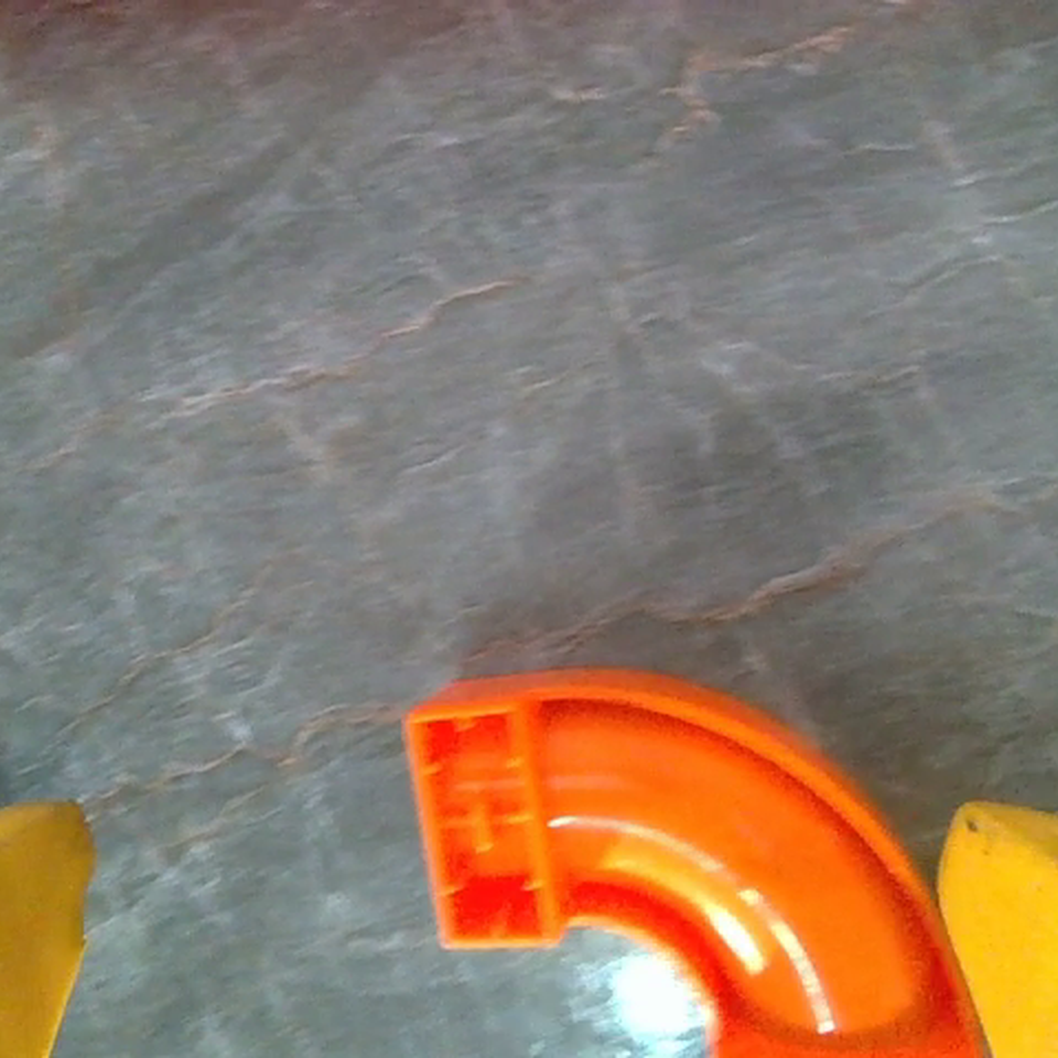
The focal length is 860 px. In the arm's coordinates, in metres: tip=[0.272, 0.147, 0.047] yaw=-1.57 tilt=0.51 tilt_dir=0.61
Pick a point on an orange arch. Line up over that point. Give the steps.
Orange arch: at (684, 849)
Spot straight below the gripper: (559, 794)
Error right in the picture ≈ 0.016 m
Error up in the picture ≈ -0.006 m
Picture right, in the arm's axes = (cos(yaw), sin(yaw)) = (cos(-1.57), sin(-1.57)) = (0.001, -1.000)
Picture up, in the arm's axes = (-sin(yaw), cos(yaw)) = (1.000, 0.001)
Move = error right × picture right + error up × picture up = 0.016 × (0.001, -1.000) + (-0.006) × (1.000, 0.001) = (-0.006, -0.016) m
Target = tip + move = (0.272, 0.147) + (-0.006, -0.016) = (0.266, 0.131) m
Length of the move = √((-0.006)² + (-0.016)²) = 0.017 m
Already lined up (within 0.02 m)? 0.017 < 0.02, so yes
